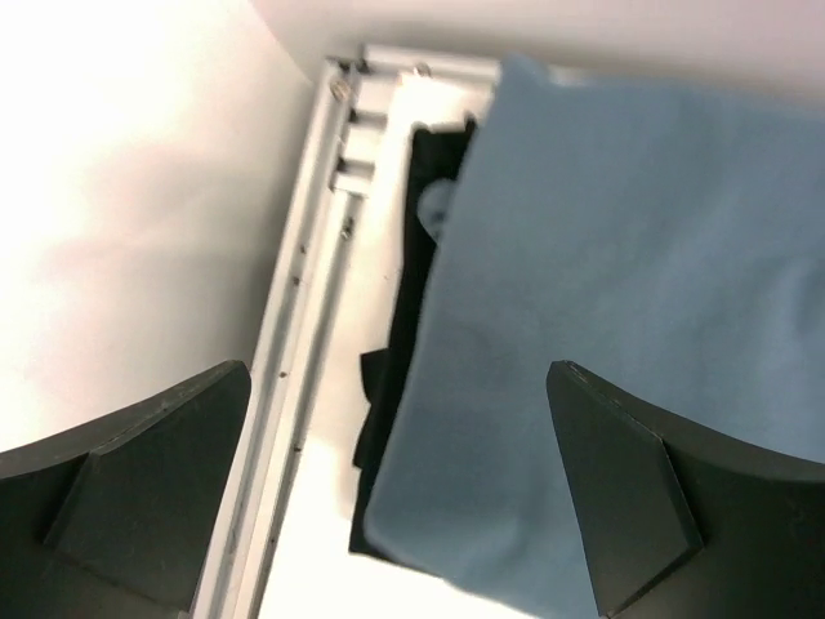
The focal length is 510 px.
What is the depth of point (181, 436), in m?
0.109
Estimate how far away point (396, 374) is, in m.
0.238
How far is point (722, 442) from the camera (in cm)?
8.3
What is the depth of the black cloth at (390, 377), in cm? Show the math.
Actual size ≈ 21.4 cm
Opposite edges: (355, 552), (441, 132)
Size in pixels = √((441 - 355)² + (552 - 132)²) = 429 px
Distance = focal length · actual size / size in pixels = 510 · 21.4 / 429 = 25.4 cm
